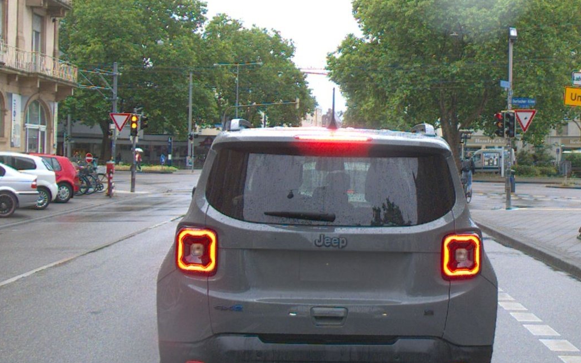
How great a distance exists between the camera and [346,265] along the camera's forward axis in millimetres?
4387

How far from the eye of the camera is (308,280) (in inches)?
171

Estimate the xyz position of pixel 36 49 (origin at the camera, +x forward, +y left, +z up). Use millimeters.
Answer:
(44691, 12130, 6081)

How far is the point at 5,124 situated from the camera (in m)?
39.9

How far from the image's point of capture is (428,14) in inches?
2757

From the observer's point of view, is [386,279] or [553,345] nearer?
[386,279]

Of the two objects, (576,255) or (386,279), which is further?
(576,255)

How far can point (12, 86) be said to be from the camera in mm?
40582

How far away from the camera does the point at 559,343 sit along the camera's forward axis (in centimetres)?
758

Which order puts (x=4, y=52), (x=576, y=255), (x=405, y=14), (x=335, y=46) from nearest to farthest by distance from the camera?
(x=576, y=255) < (x=4, y=52) < (x=405, y=14) < (x=335, y=46)

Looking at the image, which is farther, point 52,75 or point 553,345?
point 52,75

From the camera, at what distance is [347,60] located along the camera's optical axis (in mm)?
73871

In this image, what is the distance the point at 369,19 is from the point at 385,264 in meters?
69.1

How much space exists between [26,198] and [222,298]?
65.7 ft

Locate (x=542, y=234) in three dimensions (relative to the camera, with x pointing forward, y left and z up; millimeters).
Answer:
(17648, -5004, -1012)

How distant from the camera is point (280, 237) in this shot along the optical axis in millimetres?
4360

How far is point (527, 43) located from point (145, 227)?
5339 centimetres

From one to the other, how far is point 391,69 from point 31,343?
65159 mm

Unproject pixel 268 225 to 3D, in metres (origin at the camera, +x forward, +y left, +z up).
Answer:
(4.39, 0.10, -0.20)

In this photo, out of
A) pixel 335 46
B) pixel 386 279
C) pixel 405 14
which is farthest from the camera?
pixel 335 46

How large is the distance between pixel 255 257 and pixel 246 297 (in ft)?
0.62

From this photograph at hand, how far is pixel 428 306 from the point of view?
4326 millimetres

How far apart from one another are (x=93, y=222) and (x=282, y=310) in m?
18.9
